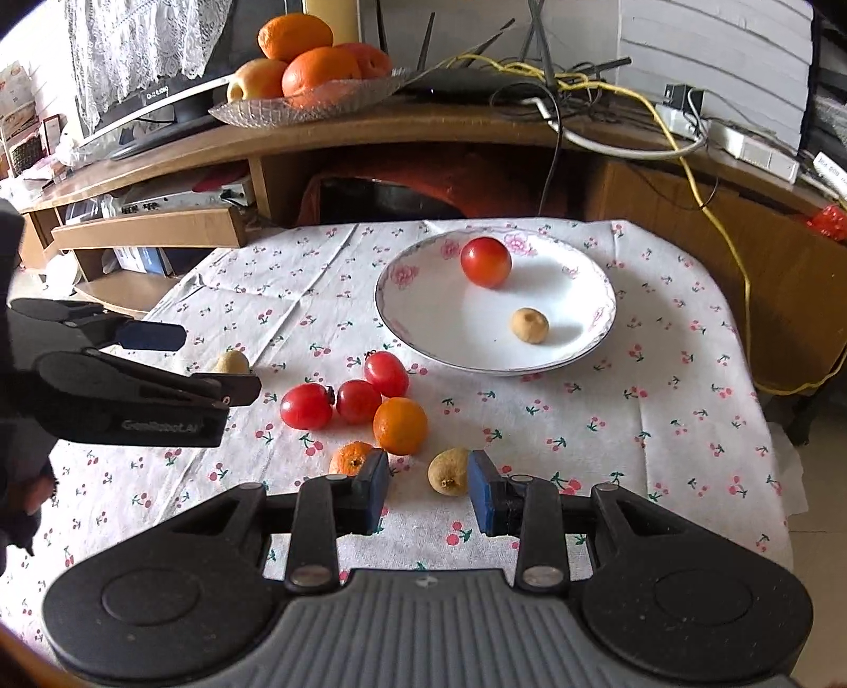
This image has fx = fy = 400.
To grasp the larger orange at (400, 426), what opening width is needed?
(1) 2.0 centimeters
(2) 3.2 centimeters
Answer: 2
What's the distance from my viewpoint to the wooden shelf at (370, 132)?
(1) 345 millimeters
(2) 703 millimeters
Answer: 1
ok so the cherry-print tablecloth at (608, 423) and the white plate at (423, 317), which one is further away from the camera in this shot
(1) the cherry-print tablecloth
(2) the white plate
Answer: 2
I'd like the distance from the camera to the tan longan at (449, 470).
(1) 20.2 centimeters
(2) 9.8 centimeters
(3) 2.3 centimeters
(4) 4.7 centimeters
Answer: 1
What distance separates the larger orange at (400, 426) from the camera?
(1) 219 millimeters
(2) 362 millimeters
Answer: 1
